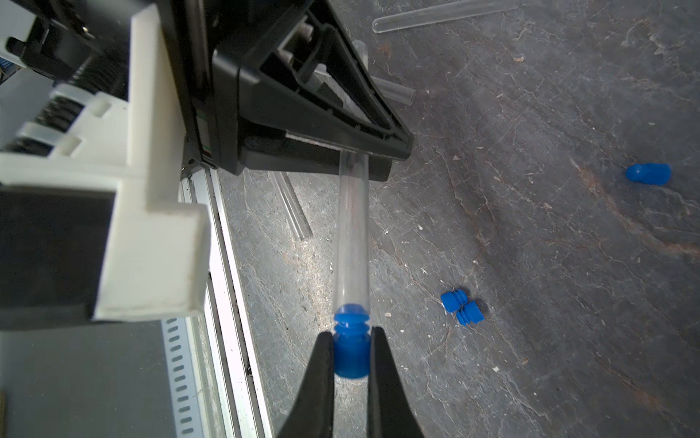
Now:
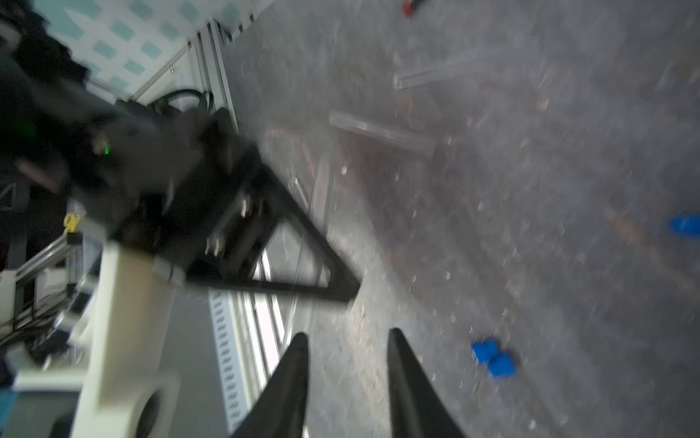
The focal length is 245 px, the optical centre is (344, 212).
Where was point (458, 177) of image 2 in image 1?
[435, 128]
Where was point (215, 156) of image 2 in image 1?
moved
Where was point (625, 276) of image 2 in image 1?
[585, 222]
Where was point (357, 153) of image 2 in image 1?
hidden
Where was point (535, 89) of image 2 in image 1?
[512, 43]
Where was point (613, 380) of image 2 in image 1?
[569, 320]
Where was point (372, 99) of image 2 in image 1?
hidden
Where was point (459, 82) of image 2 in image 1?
[440, 32]
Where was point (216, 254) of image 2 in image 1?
moved
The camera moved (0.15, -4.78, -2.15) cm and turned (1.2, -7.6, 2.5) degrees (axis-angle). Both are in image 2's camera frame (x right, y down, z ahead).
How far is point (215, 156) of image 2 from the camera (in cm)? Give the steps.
Match in image 1: it moved, so can't triangulate
Depth ≈ 11.6 cm
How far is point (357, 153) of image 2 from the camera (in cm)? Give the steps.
Match in image 1: hidden, so can't triangulate
Depth ≈ 32.6 cm
